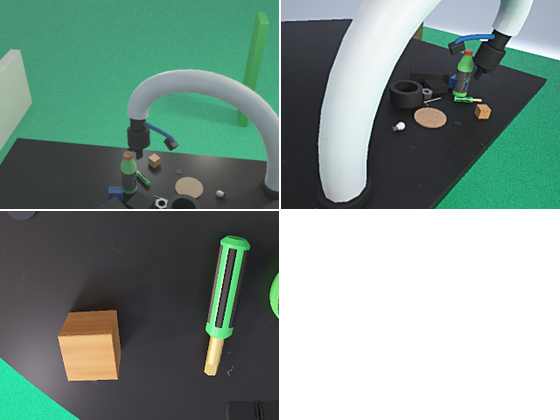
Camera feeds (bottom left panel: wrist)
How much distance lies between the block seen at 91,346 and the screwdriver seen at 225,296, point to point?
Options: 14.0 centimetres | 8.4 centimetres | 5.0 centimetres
8.4 centimetres
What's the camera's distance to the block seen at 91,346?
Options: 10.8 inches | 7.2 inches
7.2 inches
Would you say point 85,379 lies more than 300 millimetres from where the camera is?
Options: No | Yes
No
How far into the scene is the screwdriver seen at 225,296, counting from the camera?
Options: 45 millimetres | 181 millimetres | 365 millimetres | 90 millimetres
181 millimetres
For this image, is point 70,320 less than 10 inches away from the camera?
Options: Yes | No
Yes
